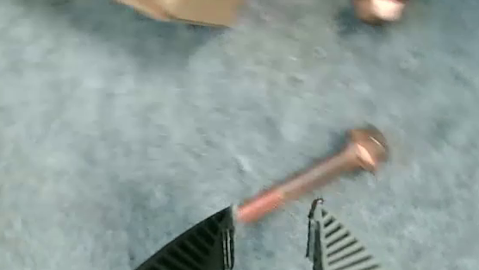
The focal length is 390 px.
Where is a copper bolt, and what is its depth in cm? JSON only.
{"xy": [365, 152], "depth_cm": 15.6}
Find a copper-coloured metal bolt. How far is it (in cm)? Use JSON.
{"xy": [379, 2], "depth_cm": 13.8}
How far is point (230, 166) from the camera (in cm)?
18.6
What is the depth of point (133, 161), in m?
0.202
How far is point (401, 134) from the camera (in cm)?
15.8
